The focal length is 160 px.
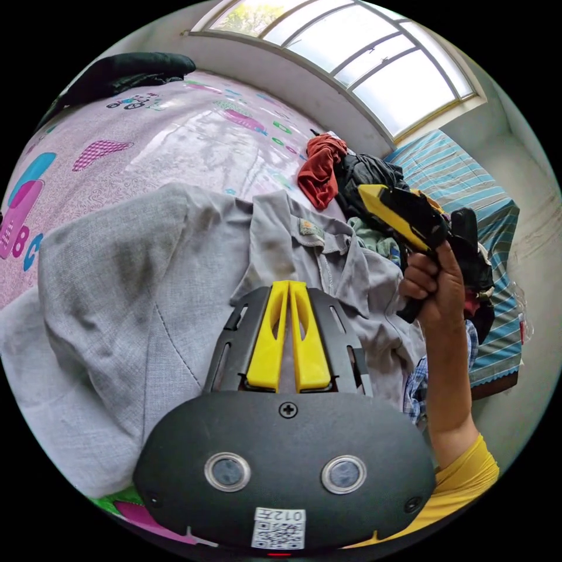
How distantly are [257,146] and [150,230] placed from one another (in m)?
0.45

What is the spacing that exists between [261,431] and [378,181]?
2.542ft

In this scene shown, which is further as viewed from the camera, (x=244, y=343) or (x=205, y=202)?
(x=205, y=202)

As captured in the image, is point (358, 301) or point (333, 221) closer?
point (358, 301)

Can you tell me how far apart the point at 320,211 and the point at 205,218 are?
332 millimetres

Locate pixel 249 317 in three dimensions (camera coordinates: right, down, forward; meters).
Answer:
(-0.018, 0.018, 0.090)

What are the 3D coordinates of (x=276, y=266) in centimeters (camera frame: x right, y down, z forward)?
(-0.7, -2.4, 21.6)

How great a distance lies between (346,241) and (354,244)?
1.9 centimetres

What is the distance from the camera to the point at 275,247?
21.7 cm

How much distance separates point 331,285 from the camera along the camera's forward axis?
299 mm

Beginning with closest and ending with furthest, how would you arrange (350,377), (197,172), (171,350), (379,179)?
1. (350,377)
2. (171,350)
3. (197,172)
4. (379,179)

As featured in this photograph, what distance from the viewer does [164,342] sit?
10.7 centimetres

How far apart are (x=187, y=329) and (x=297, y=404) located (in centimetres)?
11.9

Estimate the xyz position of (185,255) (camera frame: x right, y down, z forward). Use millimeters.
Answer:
(-94, -29, 145)

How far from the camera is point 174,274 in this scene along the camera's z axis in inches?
5.18

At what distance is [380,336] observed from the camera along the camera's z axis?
0.29 metres

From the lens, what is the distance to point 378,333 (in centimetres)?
28.7

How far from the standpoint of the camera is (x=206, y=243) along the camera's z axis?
0.18m

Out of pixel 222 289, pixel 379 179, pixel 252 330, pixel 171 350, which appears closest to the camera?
pixel 252 330

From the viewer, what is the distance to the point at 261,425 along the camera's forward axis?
1.64 inches

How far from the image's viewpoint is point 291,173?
15.76 inches

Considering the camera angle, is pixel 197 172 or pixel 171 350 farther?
pixel 197 172

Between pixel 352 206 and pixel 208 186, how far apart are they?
435mm
